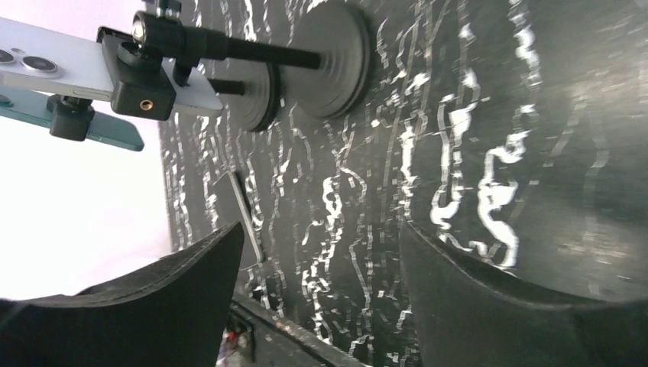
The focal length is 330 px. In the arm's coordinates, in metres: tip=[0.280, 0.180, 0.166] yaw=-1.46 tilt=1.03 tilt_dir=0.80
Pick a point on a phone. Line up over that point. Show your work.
Phone: pixel (53, 63)
Spot straight below the gripper: (467, 194)
Error right in the image ≈ -0.156 m
Error up in the image ≈ 0.088 m
Image right, in the arm's axes = (cos(yaw), sin(yaw)) = (cos(-1.46), sin(-1.46)) = (0.111, -0.994)
Image up, in the arm's axes = (-sin(yaw), cos(yaw)) = (0.994, 0.111)
Move = error right * image right + error up * image up = -0.156 * (0.111, -0.994) + 0.088 * (0.994, 0.111) = (0.070, 0.165) m
New position = tip + move = (0.280, 0.180) + (0.070, 0.165) = (0.350, 0.345) m
Distance to move = sqrt(0.070^2 + 0.165^2) = 0.179 m
Lined up already (within 0.02 m)? 0.179 >= 0.02, so no
